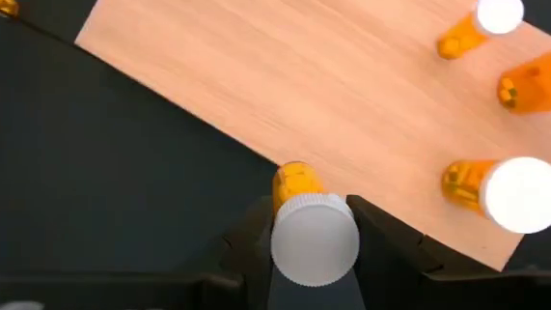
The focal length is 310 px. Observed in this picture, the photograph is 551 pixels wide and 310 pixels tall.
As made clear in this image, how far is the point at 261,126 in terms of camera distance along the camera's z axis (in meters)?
0.258

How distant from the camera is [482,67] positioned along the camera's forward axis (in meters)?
0.242

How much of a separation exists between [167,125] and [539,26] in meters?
0.363

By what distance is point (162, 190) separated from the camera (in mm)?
314

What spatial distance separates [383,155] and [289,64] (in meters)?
0.106

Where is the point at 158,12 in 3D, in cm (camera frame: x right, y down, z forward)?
(-9.9, -12.1, 26.4)

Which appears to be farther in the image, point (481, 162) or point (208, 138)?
point (208, 138)

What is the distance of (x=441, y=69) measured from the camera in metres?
0.245

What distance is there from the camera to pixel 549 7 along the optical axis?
279mm

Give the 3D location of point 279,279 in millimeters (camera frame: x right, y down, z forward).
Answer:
(4, 122, 305)

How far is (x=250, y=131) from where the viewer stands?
0.848ft

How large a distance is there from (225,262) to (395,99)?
224mm

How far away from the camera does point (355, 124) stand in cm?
25.1

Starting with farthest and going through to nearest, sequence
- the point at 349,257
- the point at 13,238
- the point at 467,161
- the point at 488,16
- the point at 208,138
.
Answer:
the point at 13,238
the point at 208,138
the point at 467,161
the point at 488,16
the point at 349,257

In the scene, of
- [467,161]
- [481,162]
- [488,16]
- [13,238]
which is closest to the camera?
[488,16]

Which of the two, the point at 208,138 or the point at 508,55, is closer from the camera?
the point at 508,55

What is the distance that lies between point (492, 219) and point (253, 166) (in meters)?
0.197

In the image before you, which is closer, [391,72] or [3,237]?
[391,72]

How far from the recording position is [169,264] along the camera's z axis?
0.315 m

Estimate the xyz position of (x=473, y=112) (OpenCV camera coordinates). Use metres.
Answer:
(0.157, -0.034, 0.243)

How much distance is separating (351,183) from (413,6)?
15.1 centimetres

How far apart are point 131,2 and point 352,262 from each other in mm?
279

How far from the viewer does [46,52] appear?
324 mm
